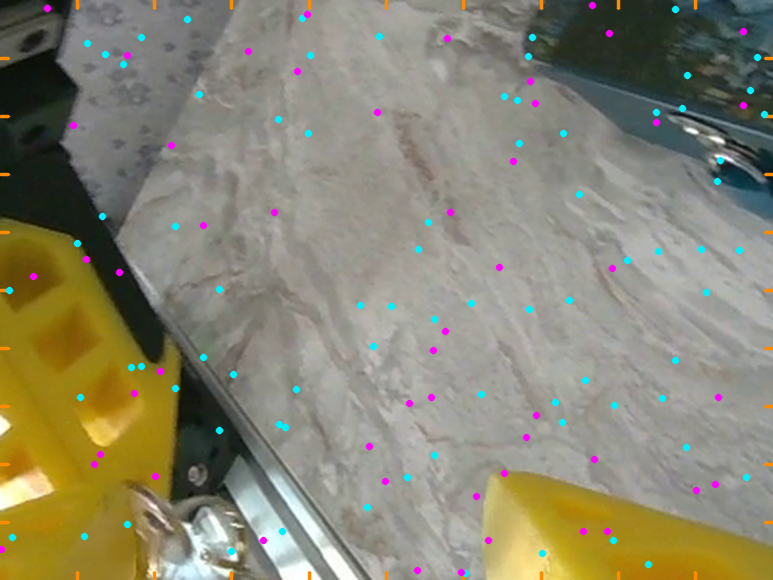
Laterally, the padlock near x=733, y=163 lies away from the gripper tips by 6.0 inches to the right.
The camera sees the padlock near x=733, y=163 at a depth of 10.5 inches.
